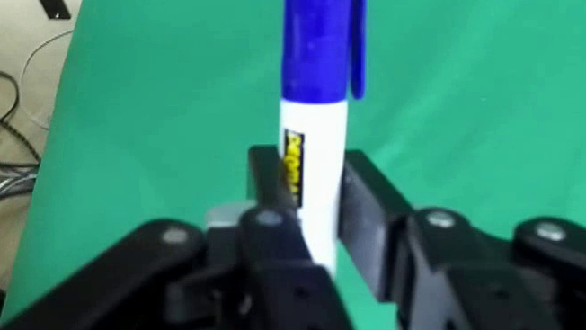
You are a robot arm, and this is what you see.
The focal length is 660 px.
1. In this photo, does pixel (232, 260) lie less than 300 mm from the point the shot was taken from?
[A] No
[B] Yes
B
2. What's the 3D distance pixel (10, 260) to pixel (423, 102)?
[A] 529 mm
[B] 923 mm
B
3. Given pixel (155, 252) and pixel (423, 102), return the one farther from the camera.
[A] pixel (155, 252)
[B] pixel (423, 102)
B
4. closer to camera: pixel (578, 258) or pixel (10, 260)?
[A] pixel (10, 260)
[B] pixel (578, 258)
B
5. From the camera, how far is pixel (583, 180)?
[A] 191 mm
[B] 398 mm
B
